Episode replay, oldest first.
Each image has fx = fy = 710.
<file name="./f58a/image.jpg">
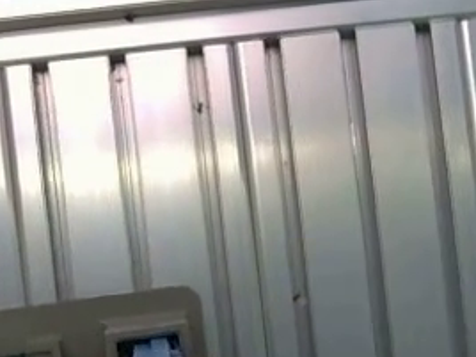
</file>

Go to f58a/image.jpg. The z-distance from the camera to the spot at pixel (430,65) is 38.6 cm.
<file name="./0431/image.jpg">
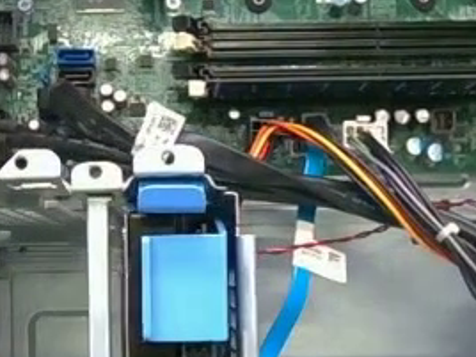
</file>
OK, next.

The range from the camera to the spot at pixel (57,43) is 31.6 cm.
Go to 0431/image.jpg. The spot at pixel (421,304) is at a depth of 33.9 cm.
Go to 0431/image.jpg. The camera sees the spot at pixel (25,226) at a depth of 28.5 cm.
